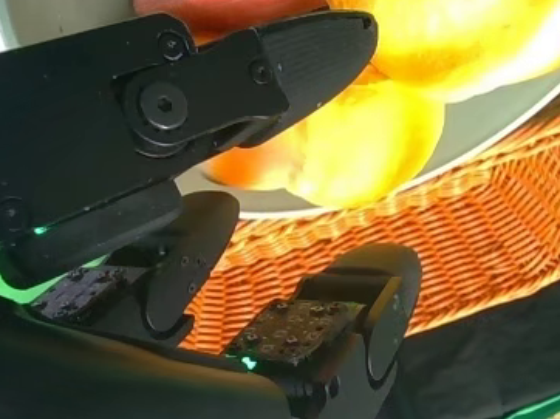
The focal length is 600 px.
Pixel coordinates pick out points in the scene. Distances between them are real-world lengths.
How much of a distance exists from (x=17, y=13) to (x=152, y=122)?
0.325ft

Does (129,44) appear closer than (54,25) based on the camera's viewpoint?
Yes

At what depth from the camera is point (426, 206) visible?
44.2 centimetres

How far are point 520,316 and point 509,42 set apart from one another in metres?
0.778

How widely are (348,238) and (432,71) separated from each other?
0.284 meters

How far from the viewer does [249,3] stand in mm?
196

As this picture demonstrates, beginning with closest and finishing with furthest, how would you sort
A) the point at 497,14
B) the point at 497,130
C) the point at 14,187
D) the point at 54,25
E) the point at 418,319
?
1. the point at 14,187
2. the point at 497,14
3. the point at 54,25
4. the point at 497,130
5. the point at 418,319

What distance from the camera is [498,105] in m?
0.253

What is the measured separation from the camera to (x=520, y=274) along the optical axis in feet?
1.382

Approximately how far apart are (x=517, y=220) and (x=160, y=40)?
1.270ft

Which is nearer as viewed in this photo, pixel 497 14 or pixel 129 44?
pixel 129 44

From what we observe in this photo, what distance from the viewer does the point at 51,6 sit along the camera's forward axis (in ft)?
0.565

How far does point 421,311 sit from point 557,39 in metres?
0.294

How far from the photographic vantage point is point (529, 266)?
42.0 cm

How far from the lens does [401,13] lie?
0.484 ft

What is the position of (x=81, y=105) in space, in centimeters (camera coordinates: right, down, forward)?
(-2.5, -1.3, 7.8)

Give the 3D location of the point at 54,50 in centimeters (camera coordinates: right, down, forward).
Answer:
(-2.8, -2.0, 7.7)

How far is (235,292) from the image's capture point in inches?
17.13

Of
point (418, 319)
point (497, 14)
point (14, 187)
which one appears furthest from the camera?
point (418, 319)

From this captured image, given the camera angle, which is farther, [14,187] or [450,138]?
[450,138]

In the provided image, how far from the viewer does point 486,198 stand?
43.6cm

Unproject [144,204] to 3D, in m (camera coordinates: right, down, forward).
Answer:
(-0.019, -0.001, 0.083)

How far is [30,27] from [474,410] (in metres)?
0.780
